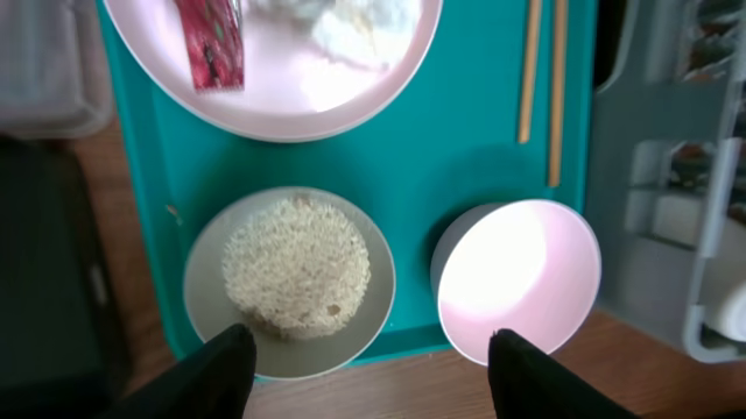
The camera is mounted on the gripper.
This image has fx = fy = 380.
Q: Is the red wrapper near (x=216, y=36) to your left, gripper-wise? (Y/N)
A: Y
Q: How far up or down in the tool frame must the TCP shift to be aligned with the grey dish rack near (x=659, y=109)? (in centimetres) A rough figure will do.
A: 3 up
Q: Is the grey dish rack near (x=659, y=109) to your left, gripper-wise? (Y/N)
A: N
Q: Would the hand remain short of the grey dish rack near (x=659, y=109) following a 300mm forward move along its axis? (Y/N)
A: N
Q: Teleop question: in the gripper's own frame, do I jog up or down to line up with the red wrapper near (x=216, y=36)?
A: up
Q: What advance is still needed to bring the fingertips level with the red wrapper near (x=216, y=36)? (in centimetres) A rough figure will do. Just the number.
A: 16
